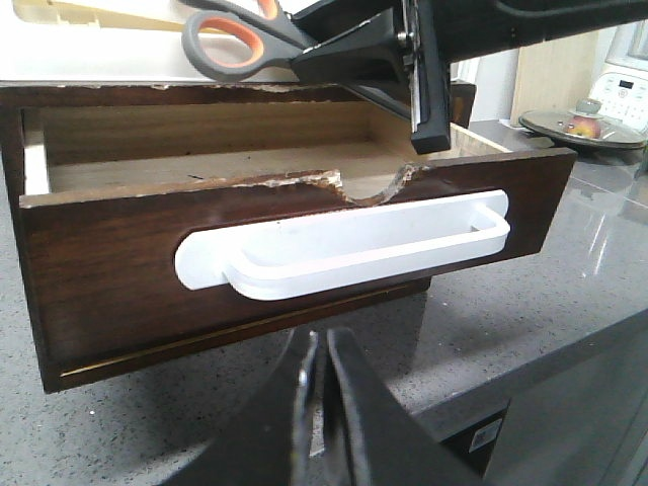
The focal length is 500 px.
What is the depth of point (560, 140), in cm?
110.2
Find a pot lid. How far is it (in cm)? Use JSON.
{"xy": [582, 126], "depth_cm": 112.1}
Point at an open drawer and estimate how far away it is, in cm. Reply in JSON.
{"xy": [112, 274], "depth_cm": 21.9}
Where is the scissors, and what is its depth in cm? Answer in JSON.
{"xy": [228, 34], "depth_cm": 29.6}
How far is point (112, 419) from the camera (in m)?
0.340
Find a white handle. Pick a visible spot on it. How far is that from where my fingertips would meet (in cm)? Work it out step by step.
Where the fingertips would meet: at (322, 364), depth ≈ 11.6 cm
White handle: at (344, 244), depth ≈ 25.6 cm
Forward = object depth - fingertip depth = 25.6 - 11.6 = 14.0 cm
Right of the fingertips ≈ 1.1 cm
Down from the fingertips ≈ -2.2 cm
Straight-line distance = √(forward² + right² + down²) = √(14.0² + 1.1² + (-2.2)²) = 14.2 cm
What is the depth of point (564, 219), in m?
0.733
